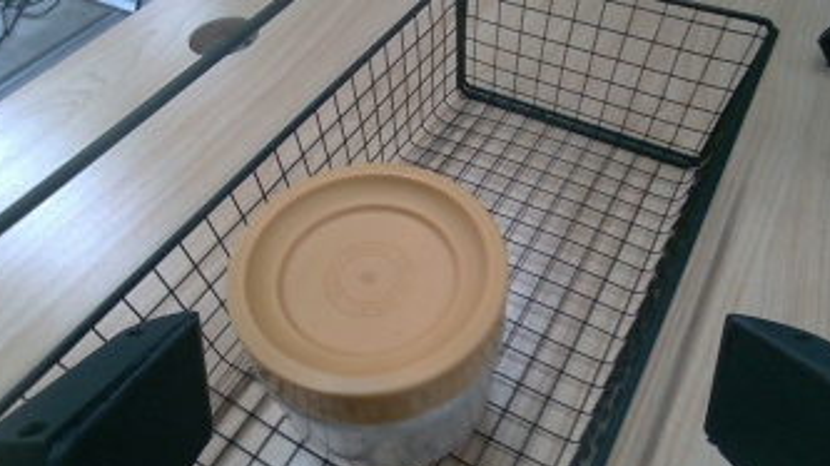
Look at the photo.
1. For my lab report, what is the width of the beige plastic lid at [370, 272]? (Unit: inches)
~2.9 inches.
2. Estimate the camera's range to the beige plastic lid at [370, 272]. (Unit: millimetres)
~157 millimetres.
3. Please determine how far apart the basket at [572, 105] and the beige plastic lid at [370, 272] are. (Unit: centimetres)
~22.0 centimetres.
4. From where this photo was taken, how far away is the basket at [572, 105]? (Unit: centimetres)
~31.8 centimetres.
